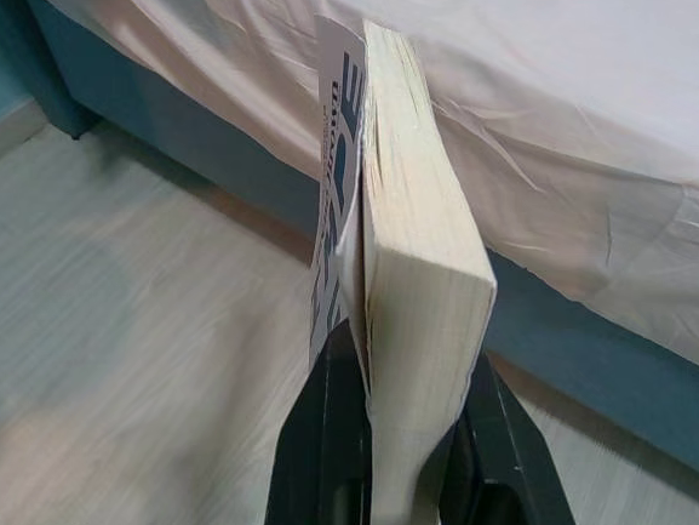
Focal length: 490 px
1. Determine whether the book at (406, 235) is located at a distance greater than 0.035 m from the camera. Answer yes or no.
yes
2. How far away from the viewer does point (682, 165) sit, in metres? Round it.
It's roughly 0.35 m from the lens.
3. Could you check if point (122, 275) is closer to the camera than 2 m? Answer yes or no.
yes
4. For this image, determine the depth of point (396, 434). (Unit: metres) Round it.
0.07 m from the camera.
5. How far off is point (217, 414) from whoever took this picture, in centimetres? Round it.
68 cm, roughly.
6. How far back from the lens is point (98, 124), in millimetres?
Close to 934 mm.
